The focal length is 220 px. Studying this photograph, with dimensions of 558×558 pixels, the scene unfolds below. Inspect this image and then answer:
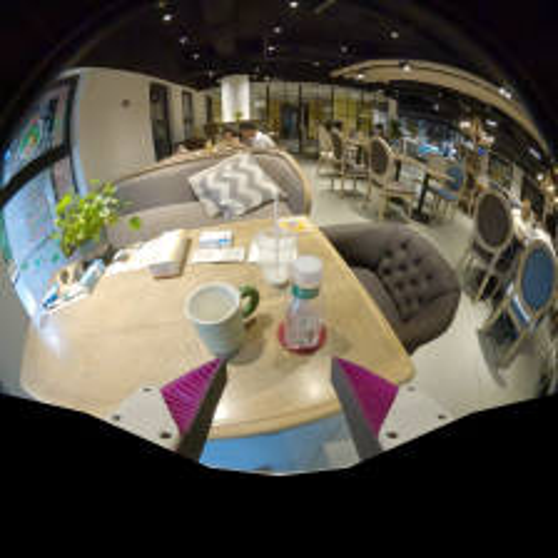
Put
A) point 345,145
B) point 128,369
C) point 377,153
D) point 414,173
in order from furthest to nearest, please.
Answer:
point 414,173
point 345,145
point 377,153
point 128,369

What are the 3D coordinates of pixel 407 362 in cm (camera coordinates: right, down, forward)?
(23.7, 15.6, 33.0)

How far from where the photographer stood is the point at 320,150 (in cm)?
349.1

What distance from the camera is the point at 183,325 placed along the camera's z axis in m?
0.40

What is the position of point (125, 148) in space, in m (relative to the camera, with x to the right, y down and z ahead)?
(-1.919, -1.625, 1.791)

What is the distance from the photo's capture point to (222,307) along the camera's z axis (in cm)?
36.5

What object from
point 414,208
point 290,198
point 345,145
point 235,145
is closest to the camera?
point 290,198

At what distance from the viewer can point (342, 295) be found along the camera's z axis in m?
0.47

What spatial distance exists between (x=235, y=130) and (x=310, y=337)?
4.37m

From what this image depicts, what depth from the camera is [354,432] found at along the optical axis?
0.09 meters

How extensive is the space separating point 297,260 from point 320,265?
0.098 feet

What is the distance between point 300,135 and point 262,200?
5217 millimetres

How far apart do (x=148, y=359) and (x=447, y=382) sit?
145.7 centimetres

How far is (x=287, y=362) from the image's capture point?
34.5 centimetres

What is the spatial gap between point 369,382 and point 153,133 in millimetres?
4280

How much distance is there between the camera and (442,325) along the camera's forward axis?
0.47 m

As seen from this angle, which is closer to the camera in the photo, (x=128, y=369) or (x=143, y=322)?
(x=128, y=369)

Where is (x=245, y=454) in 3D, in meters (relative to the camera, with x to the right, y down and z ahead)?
(-0.154, 0.799, 0.728)

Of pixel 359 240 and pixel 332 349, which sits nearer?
pixel 332 349

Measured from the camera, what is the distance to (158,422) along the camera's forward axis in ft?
0.22

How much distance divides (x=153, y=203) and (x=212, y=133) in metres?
3.24

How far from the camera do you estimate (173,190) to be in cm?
134.9

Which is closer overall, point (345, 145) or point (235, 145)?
point (345, 145)
